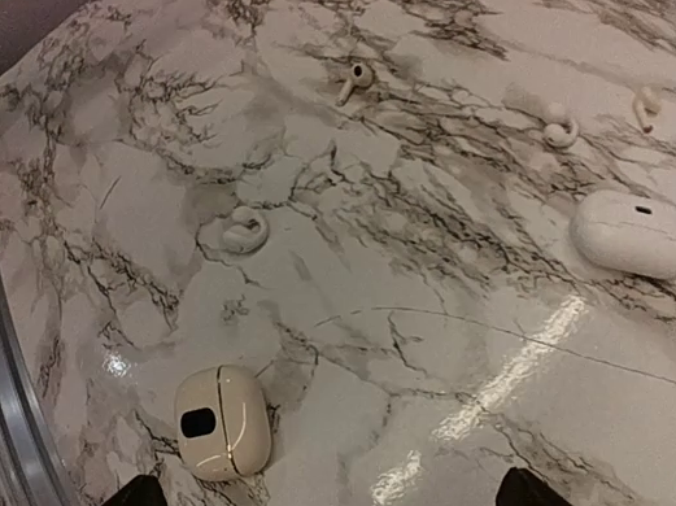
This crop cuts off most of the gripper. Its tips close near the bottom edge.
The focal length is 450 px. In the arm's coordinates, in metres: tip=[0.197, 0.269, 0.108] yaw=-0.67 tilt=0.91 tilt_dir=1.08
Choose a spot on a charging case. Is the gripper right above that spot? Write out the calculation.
Charging case: pixel (623, 232)
Where the gripper would land: (384, 485)
Error right in the image ≈ 0.122 m
Error up in the image ≈ 0.098 m
Image right, in the arm's axes = (cos(yaw), sin(yaw)) = (cos(-0.67), sin(-0.67)) = (0.784, -0.621)
Image up, in the arm's axes = (-sin(yaw), cos(yaw)) = (0.621, 0.784)
Move = error right * image right + error up * image up = 0.122 * (0.784, -0.621) + 0.098 * (0.621, 0.784) = (0.157, 0.001) m
New position = tip + move = (0.197, 0.269) + (0.157, 0.001) = (0.354, 0.270) m
Distance to move = sqrt(0.157^2 + 0.001^2) = 0.157 m
Lined up (within 0.02 m)? 0.157 >= 0.02, so no
